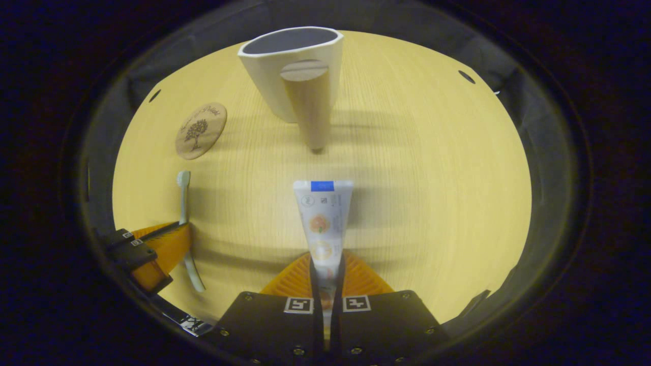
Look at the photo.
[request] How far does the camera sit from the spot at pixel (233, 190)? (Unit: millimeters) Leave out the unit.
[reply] 144
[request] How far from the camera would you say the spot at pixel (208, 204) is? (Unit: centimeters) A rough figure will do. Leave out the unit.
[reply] 14
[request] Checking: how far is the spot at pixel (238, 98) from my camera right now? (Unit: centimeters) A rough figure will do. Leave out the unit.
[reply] 15
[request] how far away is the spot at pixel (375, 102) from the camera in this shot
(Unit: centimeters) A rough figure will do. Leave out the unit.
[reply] 15
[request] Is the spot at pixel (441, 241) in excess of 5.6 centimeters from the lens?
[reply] Yep
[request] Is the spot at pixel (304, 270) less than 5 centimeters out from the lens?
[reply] Nope
